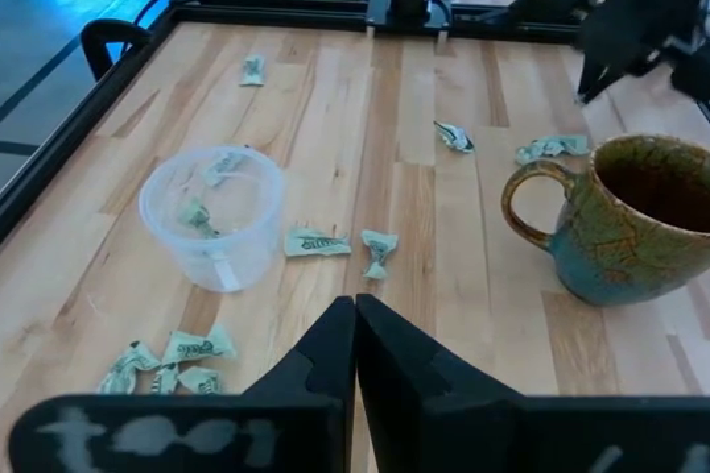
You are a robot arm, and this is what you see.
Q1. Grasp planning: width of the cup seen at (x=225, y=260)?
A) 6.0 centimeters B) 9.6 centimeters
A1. B)

